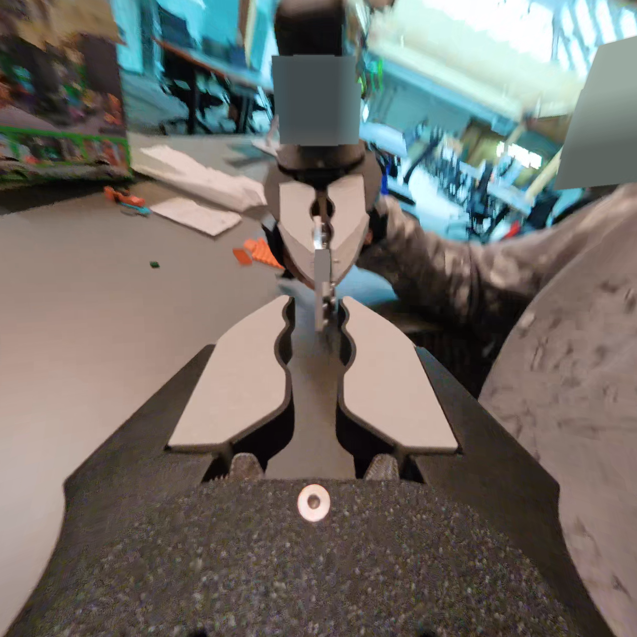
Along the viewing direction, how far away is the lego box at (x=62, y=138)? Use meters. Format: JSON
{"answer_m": 0.343}
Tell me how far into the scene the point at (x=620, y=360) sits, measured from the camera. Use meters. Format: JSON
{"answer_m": 0.194}
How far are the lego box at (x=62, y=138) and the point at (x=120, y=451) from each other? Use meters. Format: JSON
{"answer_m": 0.479}
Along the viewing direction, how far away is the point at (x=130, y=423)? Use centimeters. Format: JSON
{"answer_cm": 6.6}
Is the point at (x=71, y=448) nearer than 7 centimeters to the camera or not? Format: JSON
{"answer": false}
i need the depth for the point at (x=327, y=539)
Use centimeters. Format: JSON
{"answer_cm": 4.5}
